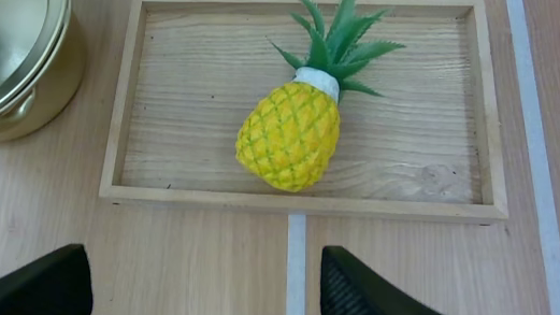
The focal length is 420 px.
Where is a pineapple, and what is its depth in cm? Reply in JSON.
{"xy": [288, 135], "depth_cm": 23.4}
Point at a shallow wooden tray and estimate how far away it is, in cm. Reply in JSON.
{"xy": [417, 156], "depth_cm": 28.3}
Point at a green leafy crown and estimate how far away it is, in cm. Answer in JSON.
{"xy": [336, 54], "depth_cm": 25.1}
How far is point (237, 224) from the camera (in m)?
0.29
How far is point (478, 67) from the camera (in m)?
0.28
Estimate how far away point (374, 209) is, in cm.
26.1
